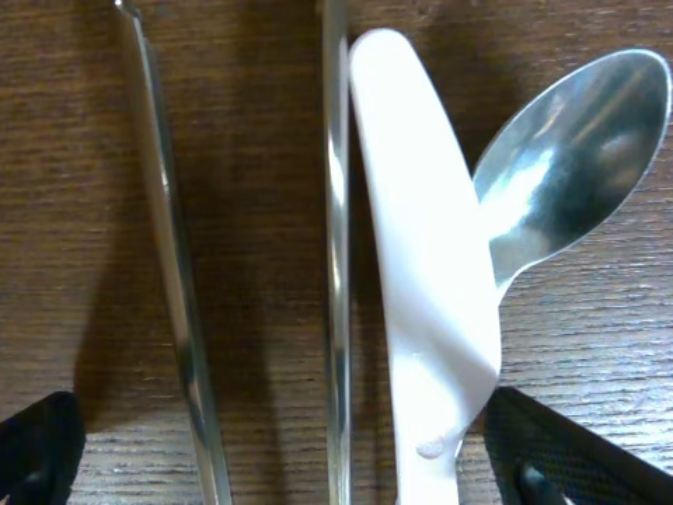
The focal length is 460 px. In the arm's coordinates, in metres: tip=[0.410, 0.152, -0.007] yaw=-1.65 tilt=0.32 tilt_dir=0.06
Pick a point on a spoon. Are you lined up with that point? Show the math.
Spoon: pixel (568, 156)
Where the gripper would land: (283, 405)
Gap right in the picture ≈ 0.050 m
Gap up in the picture ≈ 0.053 m
Picture right, in the arm's axes = (cos(yaw), sin(yaw)) = (cos(-1.65), sin(-1.65)) = (-0.079, -0.997)
Picture up, in the arm's axes = (-sin(yaw), cos(yaw)) = (0.997, -0.079)
Move = gap right * picture right + gap up * picture up = 0.050 * (-0.079, -0.997) + 0.053 * (0.997, -0.079) = (0.049, -0.054) m
Goal = tip + move = (0.410, 0.152) + (0.049, -0.054) = (0.459, 0.098) m
Length of the move = sqrt(0.049^2 + (-0.054)^2) = 0.073 m
Lined up (within 0.02 m)? 0.073 >= 0.02, so no
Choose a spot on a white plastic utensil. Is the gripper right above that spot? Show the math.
White plastic utensil: pixel (440, 307)
Where the gripper would land: (283, 405)
Gap right in the picture ≈ 0.030 m
Gap up in the picture ≈ 0.025 m
Picture right, in the arm's axes = (cos(yaw), sin(yaw)) = (cos(-1.65), sin(-1.65)) = (-0.079, -0.997)
Picture up, in the arm's axes = (-sin(yaw), cos(yaw)) = (0.997, -0.079)
Move = gap right * picture right + gap up * picture up = 0.030 * (-0.079, -0.997) + 0.025 * (0.997, -0.079) = (0.023, -0.032) m
Goal = tip + move = (0.410, 0.152) + (0.023, -0.032) = (0.433, 0.120) m
Length of the move = sqrt(0.023^2 + (-0.032)^2) = 0.039 m
Lined up (within 0.02 m)? 0.039 >= 0.02, so no
